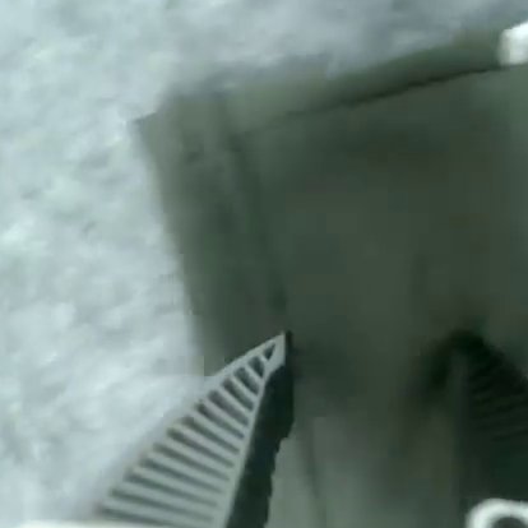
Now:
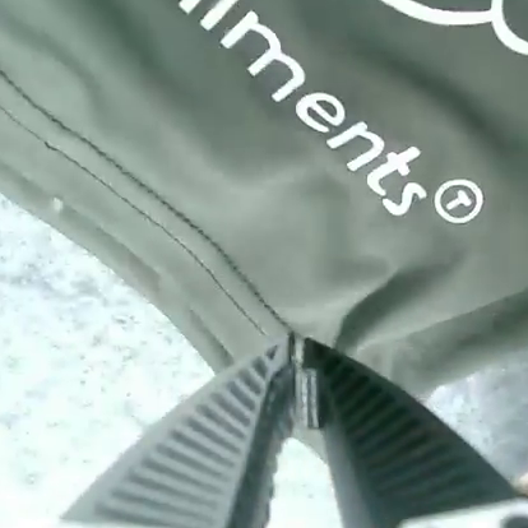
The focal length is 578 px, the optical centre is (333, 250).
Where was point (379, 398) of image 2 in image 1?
on the gripper
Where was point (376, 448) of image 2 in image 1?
on the gripper
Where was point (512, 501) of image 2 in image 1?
on the gripper
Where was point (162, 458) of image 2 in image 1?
on the gripper
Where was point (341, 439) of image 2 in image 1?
on the gripper
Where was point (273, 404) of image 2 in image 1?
on the gripper
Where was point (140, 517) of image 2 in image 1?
on the gripper
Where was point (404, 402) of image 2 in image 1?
on the gripper
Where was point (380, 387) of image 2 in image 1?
on the gripper
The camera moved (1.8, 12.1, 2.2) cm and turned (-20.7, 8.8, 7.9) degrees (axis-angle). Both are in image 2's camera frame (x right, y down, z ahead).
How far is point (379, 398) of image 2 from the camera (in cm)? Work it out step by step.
Match in image 1: it moves with the camera, so can't triangulate
Estimated depth ≈ 10.5 cm
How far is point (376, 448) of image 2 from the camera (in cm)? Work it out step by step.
Match in image 1: it moves with the camera, so can't triangulate
Estimated depth ≈ 9.2 cm
